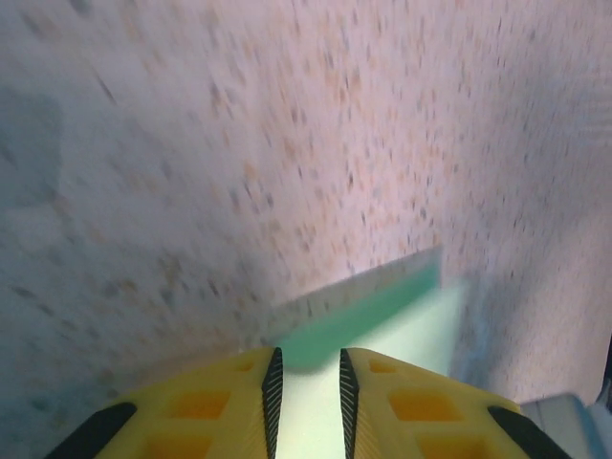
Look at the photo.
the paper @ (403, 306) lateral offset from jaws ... Right by 1.4 inches
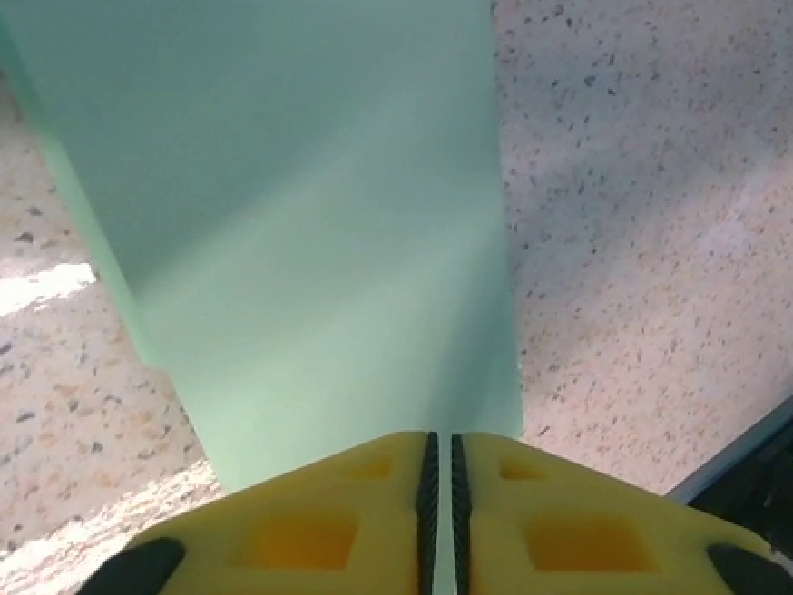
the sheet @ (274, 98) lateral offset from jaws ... Left by 1.4 inches
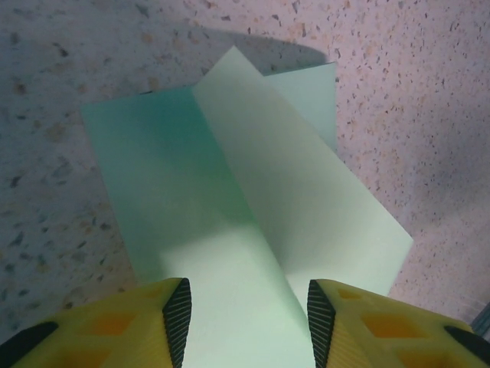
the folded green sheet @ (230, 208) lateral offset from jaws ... Left by 0.3 inches
